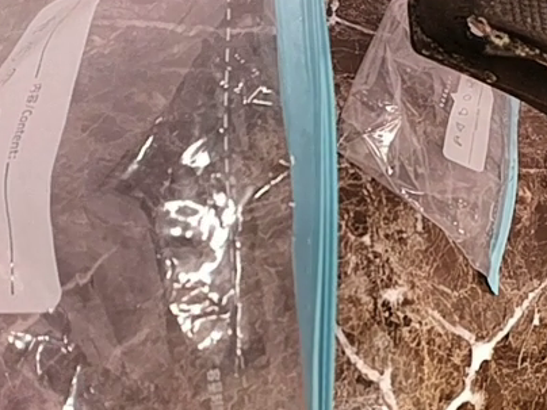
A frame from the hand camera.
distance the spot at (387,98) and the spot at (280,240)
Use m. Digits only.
0.117

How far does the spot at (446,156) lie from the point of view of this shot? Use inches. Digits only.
10.6

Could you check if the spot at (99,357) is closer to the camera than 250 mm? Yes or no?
yes

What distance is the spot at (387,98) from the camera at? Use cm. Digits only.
26.7

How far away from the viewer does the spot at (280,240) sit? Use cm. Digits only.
21.0

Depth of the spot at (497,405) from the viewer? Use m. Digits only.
0.223

